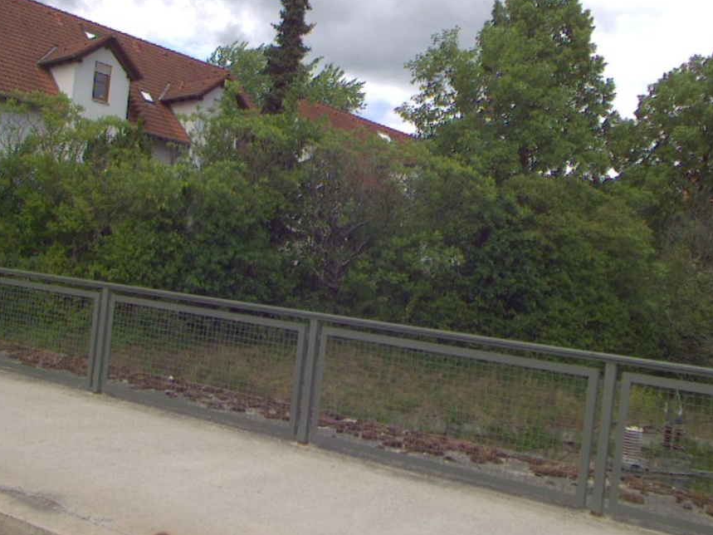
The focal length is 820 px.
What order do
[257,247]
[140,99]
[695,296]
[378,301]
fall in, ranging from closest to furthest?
[257,247], [378,301], [695,296], [140,99]

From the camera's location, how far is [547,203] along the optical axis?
949 inches

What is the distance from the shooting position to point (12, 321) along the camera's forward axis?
20493 mm

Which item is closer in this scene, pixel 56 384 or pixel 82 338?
pixel 56 384

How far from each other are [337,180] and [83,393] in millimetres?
17133

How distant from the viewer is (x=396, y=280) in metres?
22.7

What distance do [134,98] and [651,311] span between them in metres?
21.7

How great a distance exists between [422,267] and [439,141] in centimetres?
524

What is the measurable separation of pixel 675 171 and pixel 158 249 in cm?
2005

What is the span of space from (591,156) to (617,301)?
5.19 meters

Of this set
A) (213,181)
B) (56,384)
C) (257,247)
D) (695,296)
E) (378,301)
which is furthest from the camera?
(695,296)

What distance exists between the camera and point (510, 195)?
23.9 metres

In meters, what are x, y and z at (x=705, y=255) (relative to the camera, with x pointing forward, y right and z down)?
(27.86, 11.65, -0.37)

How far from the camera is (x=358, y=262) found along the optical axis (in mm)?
23341

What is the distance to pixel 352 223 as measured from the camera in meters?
22.8

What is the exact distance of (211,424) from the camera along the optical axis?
7493mm

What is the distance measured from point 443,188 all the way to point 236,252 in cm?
650

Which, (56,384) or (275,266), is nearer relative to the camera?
(56,384)

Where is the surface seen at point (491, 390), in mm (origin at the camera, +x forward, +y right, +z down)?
(23527, 3860, 3388)

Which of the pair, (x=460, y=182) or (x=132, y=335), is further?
(x=460, y=182)

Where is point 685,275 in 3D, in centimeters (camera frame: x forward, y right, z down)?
(2599, 1024, 27)

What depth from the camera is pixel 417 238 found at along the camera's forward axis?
2306 cm

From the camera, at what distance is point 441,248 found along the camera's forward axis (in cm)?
2368
